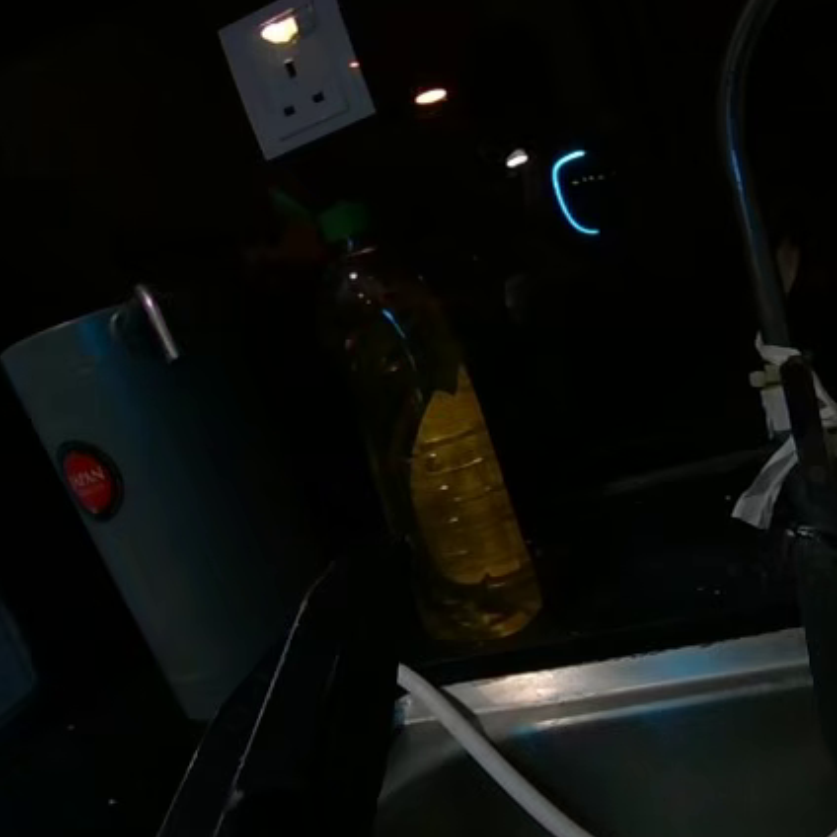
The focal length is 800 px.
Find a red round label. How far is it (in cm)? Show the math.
Position in the image: (91, 478)
Edges: (77, 448), (109, 514)
Apparent size = sqrt((109 - 77)**2 + (514 - 448)**2) = 73 px
True size ~ 3.9 cm
Depth = focal length * true size / apparent size = 800 * 3.9 / 73 = 42.7 cm
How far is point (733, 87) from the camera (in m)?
0.377
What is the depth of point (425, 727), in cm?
43.9
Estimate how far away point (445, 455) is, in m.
0.464
